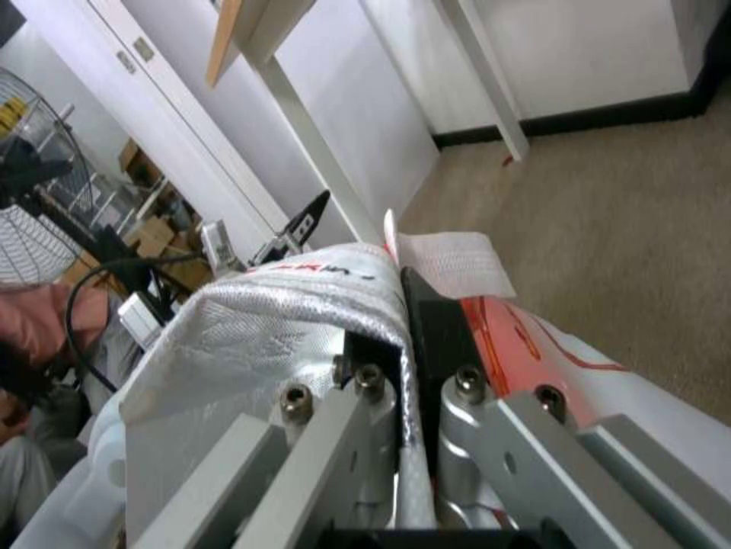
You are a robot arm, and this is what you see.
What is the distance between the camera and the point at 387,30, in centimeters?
roughly 135.2 cm
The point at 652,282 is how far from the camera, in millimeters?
roughly 683 mm
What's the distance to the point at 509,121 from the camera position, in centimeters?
roughly 111.1 cm
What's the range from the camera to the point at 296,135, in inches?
roughly 33.2 in
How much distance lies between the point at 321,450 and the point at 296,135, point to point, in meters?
roughly 0.831 m
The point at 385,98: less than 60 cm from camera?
no
